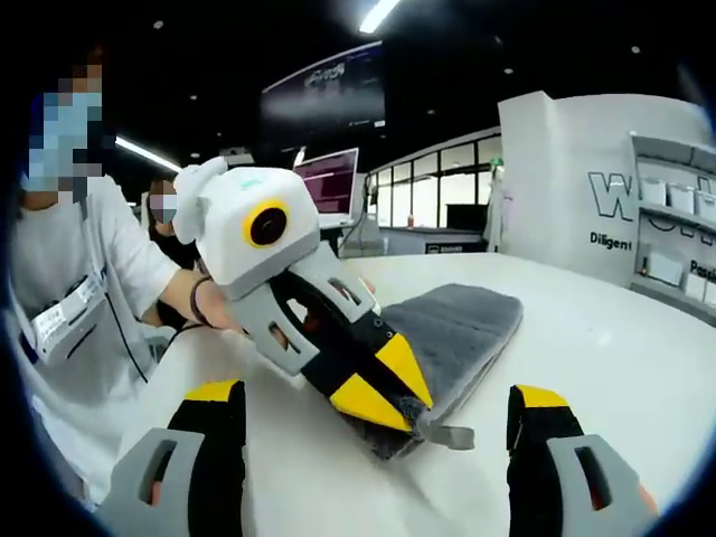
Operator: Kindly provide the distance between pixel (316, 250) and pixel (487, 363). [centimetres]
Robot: 18.9
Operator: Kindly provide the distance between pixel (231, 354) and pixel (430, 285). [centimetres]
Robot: 41.4
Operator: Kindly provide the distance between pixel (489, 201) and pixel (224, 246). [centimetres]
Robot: 282.2
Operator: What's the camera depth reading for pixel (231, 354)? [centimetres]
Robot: 23.1
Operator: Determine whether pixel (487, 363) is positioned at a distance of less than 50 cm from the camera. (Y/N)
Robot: Y
